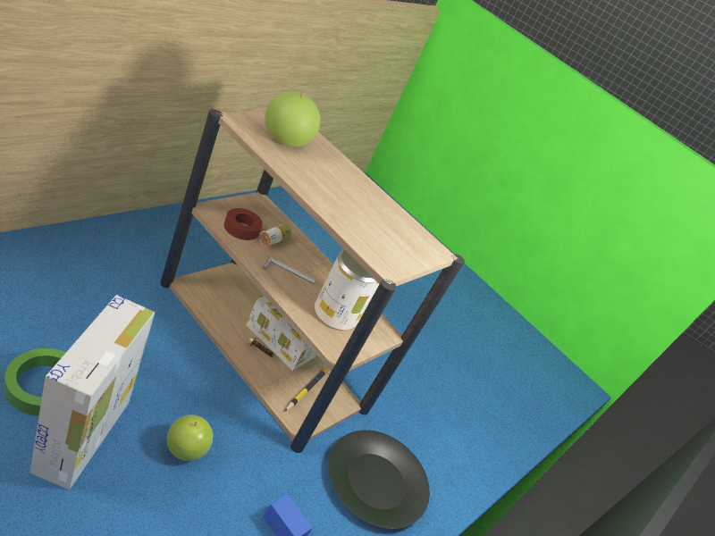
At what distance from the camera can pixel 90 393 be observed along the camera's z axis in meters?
0.743

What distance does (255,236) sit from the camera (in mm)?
1089

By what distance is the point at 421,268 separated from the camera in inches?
35.17

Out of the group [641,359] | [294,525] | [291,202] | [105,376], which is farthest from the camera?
[291,202]

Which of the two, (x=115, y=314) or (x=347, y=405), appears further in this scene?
(x=347, y=405)

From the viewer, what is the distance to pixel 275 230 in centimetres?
108.9

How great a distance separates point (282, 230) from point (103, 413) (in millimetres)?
412

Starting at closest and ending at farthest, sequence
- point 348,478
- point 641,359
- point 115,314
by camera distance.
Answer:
1. point 115,314
2. point 348,478
3. point 641,359

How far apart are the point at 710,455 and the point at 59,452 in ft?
3.377

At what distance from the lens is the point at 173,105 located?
1209mm

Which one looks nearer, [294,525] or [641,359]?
[294,525]

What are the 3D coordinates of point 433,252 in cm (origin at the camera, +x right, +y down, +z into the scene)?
(10.9, -2.2, 93.7)

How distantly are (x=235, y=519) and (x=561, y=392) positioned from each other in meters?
0.797

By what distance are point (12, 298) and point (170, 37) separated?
1.644 ft

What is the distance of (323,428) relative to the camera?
3.540 feet

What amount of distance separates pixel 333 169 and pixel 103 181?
1.595 ft

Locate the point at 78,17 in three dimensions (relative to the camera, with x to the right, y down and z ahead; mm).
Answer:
(-415, -372, 973)

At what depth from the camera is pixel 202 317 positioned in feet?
3.808

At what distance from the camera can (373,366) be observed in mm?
1251

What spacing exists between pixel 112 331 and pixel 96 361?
0.052 metres

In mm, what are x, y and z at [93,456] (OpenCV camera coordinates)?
(-363, 260, 901)

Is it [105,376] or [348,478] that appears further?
[348,478]

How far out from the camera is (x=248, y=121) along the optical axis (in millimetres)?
1016
